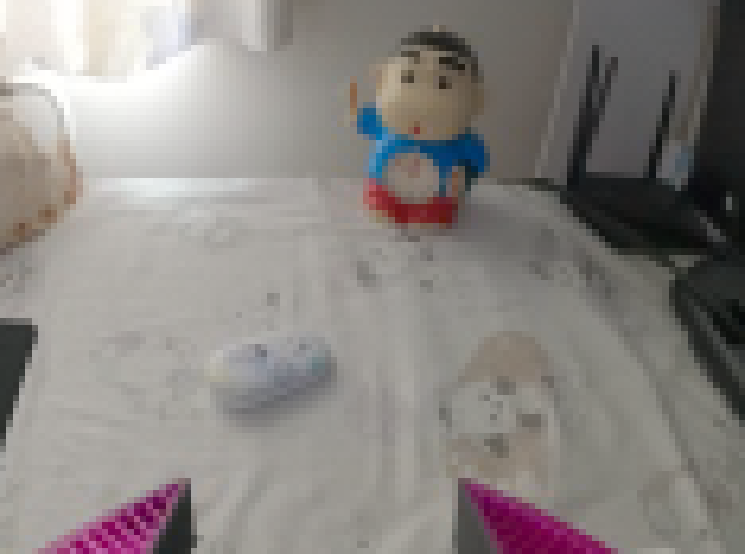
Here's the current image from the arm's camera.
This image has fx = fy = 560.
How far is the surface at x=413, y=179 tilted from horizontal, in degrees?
About 90°
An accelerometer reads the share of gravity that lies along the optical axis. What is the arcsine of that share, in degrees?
About 38°
